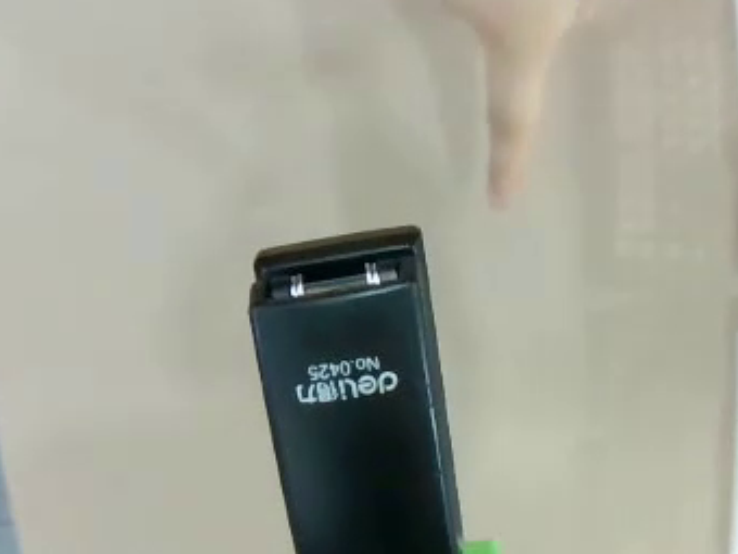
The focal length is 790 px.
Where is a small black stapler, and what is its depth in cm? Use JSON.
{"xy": [361, 476], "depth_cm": 12.9}
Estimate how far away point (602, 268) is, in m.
0.430
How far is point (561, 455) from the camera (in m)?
0.453
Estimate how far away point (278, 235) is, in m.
0.399
